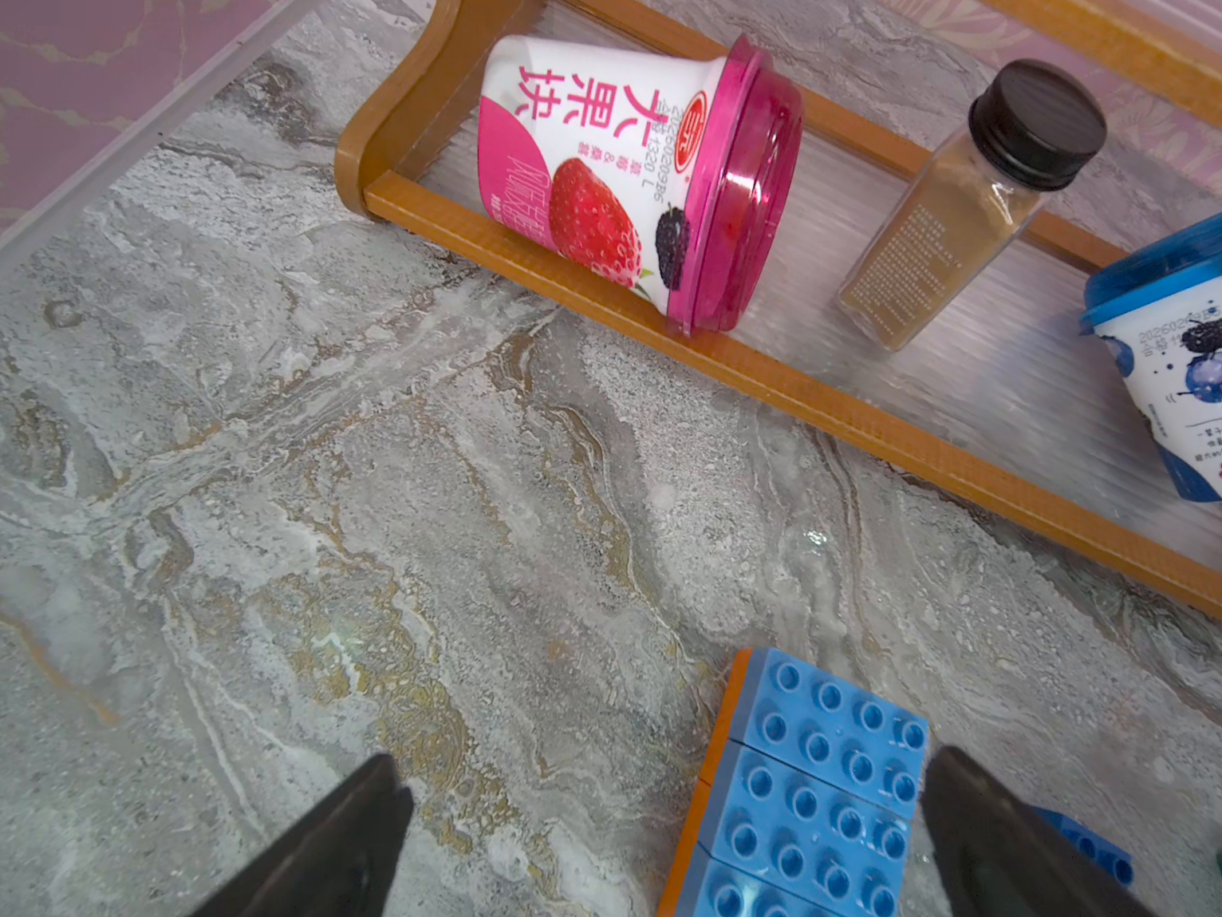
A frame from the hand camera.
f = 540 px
With x increasing rightward, is the step dx from the spice bottle at pixel <1032, 134> to the image centre positive? Answer: no
To put the blue slab at pixel <809, 720> at the image centre by sliding the object itself, should it move left or right? Answer: left
If the spice bottle at pixel <1032, 134> were stacked directly on top of the blue slab at pixel <809, 720>, which way would the spice bottle at pixel <1032, 134> have to shift sideways in the image: left or right? Answer: left
